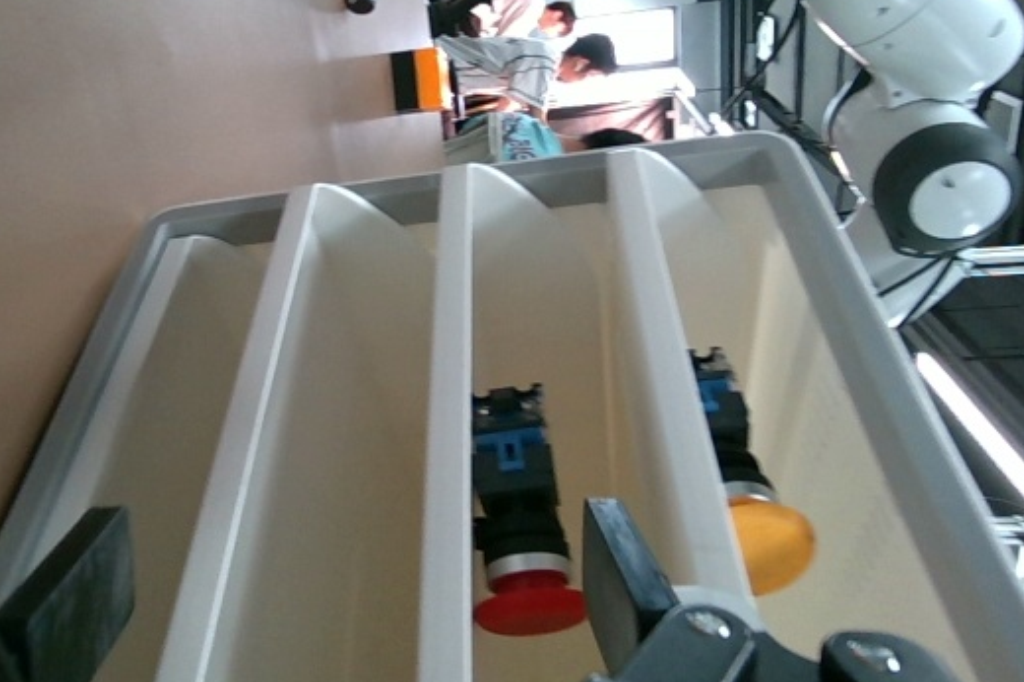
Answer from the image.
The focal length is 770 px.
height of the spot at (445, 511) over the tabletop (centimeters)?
It's 15.4 cm up.

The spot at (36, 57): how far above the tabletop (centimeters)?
It's 0.0 cm up.

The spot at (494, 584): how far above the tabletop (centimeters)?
Its height is 16.2 cm.

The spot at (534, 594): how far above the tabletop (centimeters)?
Its height is 17.4 cm.

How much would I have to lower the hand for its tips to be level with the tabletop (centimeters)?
I'd estimate 14.4 cm.

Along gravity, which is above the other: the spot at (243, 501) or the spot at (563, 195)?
The spot at (563, 195) is higher.

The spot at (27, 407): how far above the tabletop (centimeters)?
It's 0.0 cm up.

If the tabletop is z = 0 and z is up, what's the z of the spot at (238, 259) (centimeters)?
It's 4.4 cm up.

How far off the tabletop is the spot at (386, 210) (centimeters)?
Its height is 11.7 cm.

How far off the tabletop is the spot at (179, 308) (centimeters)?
It's 2.8 cm up.

